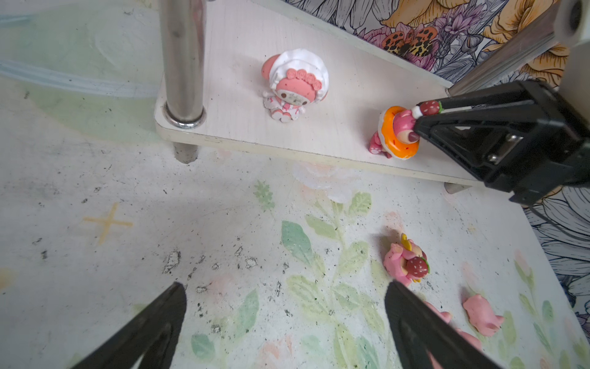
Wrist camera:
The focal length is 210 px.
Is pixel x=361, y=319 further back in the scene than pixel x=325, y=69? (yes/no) Yes
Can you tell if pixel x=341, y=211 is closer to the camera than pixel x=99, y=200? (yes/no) No
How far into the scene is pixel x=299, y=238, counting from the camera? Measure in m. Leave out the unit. 0.236
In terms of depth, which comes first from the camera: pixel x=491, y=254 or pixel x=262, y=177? pixel x=262, y=177
